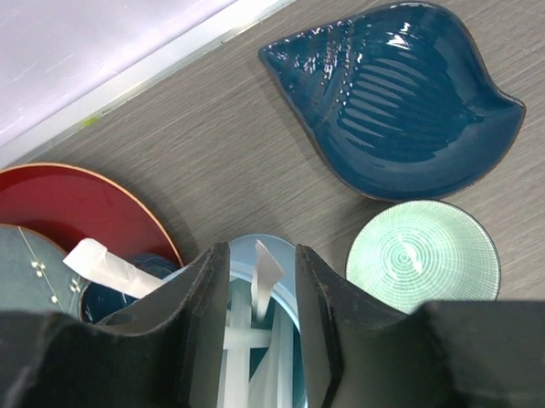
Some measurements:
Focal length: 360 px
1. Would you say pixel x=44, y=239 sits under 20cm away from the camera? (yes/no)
no
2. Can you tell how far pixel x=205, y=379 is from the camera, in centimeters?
8.8cm
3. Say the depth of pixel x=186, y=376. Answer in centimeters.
6.7cm
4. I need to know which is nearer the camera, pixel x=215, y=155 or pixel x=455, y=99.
pixel x=455, y=99
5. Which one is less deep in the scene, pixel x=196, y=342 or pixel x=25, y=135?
pixel x=196, y=342
